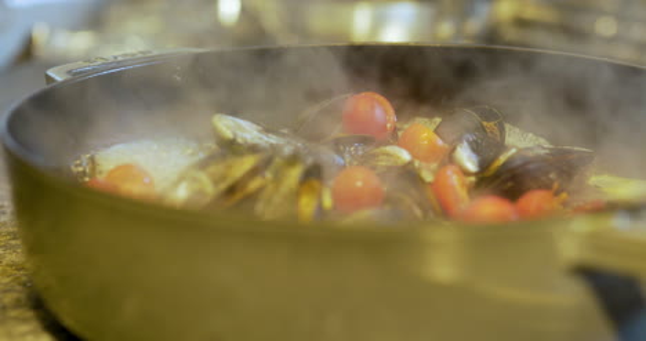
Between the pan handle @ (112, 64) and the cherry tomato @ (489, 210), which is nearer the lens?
the cherry tomato

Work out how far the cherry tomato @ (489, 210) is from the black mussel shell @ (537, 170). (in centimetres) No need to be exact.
approx. 6 centimetres

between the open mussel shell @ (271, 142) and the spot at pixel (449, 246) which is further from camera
the open mussel shell @ (271, 142)

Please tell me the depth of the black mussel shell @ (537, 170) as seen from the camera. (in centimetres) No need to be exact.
approx. 42 centimetres

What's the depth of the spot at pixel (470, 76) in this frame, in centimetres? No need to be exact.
approx. 51 centimetres

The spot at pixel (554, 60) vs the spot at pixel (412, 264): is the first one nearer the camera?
no

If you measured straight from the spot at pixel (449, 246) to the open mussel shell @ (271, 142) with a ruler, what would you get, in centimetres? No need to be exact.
approx. 17 centimetres

